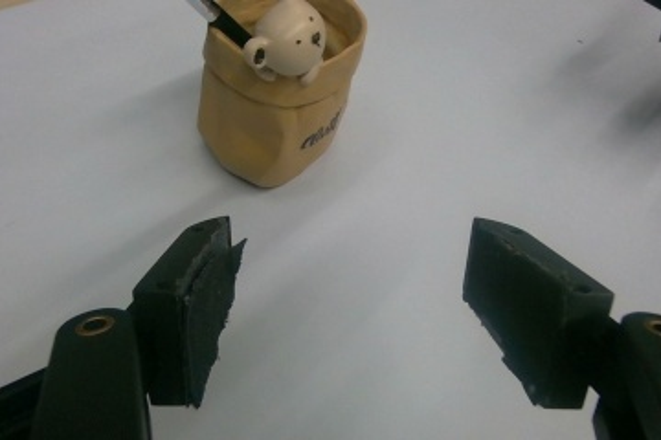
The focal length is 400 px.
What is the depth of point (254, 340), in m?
0.18
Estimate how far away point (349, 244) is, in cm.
22.0
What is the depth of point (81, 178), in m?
0.21
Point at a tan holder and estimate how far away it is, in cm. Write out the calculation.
Location: (268, 123)
Edge pixels: (203, 84), (347, 97)
Size in pixels = √((347 - 203)² + (97 - 84)²) = 145 px
Physical size ≈ 7.1 cm
Distance = focal length · physical size / size in pixels = 400 · 7.1 / 145 = 19.6 cm
